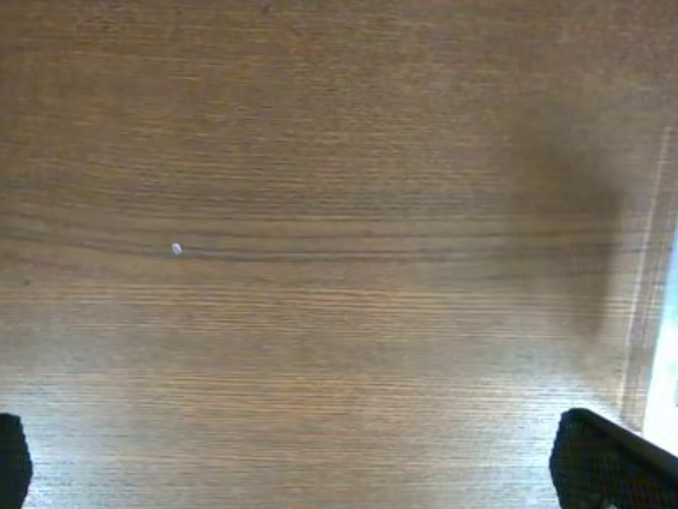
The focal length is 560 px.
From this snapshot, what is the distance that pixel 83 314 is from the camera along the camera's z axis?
26.2 centimetres

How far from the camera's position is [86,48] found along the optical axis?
0.773 feet

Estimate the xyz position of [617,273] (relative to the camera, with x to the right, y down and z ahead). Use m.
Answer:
(0.135, 0.009, 0.282)

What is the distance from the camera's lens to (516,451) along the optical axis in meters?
0.300

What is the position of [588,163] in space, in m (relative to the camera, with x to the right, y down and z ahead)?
(0.116, -0.043, 0.269)

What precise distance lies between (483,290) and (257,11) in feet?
0.550

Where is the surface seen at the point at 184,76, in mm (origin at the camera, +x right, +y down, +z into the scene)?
(-70, -80, 242)

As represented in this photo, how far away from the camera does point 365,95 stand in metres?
0.252

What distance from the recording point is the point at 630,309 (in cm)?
28.8

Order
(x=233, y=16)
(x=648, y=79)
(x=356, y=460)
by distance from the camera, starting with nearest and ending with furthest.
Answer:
(x=233, y=16) < (x=648, y=79) < (x=356, y=460)

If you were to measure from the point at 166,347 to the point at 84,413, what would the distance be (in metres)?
0.057

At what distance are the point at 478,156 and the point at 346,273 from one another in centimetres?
8.2

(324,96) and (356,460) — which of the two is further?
(356,460)

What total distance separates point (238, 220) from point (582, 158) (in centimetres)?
16.4

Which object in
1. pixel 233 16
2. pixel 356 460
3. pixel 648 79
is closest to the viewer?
pixel 233 16

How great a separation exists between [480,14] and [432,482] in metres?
0.233

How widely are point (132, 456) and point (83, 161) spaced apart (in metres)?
0.152

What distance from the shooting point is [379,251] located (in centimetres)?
26.9

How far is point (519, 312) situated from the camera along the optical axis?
0.282m

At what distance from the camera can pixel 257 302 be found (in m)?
0.269

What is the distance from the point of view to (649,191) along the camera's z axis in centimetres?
27.4

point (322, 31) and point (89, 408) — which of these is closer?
point (322, 31)

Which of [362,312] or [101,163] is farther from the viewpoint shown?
[362,312]
